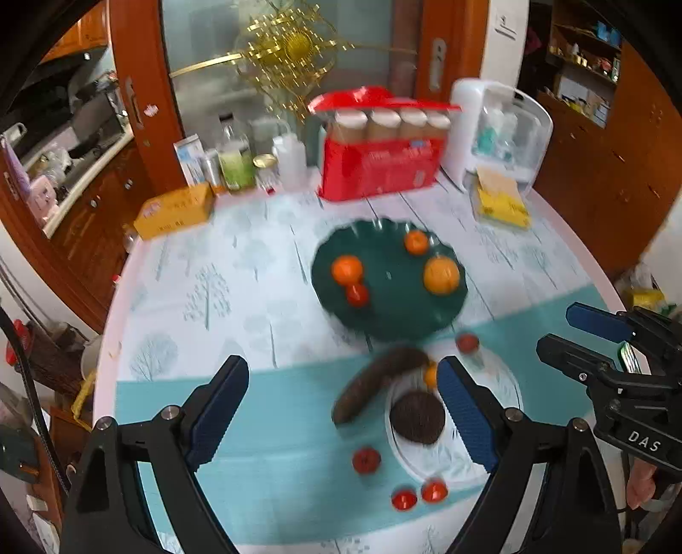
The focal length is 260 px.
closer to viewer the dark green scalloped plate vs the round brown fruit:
The round brown fruit.
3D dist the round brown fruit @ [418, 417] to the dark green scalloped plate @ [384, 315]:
16.3 cm.
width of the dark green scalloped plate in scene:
24.1 cm.
